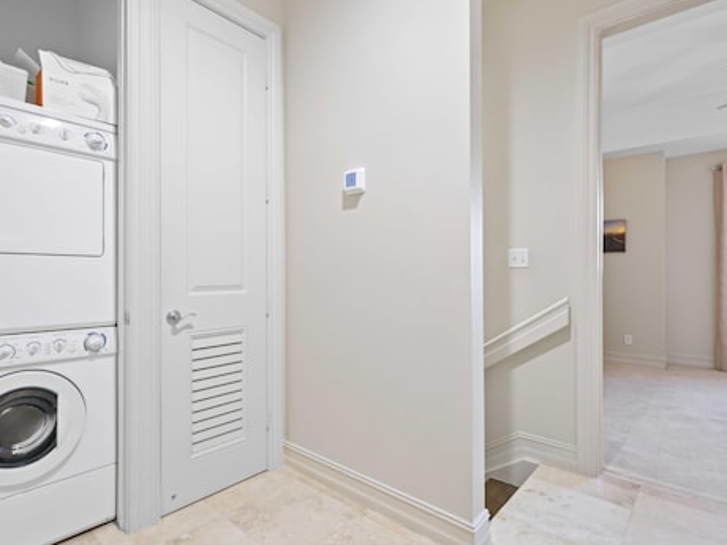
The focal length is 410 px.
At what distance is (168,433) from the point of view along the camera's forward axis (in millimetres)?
1757

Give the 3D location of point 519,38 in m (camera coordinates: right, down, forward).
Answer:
(0.90, -1.39, 2.55)

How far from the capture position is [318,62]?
213cm

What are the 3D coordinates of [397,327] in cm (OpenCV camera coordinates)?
(14, 24, 183)

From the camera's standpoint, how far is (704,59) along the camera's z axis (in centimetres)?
370

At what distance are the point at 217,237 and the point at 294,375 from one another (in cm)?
86

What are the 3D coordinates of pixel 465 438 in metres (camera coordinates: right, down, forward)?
(0.39, 0.65, 1.64)

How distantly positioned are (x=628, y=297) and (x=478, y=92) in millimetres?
5105

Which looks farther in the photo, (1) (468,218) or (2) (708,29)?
(2) (708,29)

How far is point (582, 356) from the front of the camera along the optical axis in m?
2.32

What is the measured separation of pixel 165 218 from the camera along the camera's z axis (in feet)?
5.76

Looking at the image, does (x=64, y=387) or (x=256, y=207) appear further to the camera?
(x=256, y=207)

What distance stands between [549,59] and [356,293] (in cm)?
175

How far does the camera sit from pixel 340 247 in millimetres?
2036

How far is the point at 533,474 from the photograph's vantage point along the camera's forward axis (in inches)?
90.0

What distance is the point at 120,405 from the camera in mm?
1663

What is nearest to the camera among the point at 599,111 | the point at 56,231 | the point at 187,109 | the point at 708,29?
the point at 56,231

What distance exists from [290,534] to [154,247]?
133cm

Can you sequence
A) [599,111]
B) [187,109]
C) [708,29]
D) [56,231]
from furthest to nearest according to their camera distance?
[708,29] > [599,111] > [187,109] > [56,231]

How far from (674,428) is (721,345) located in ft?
9.11

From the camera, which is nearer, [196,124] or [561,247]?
[196,124]

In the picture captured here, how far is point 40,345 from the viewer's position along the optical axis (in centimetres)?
148

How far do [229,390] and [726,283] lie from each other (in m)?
5.85
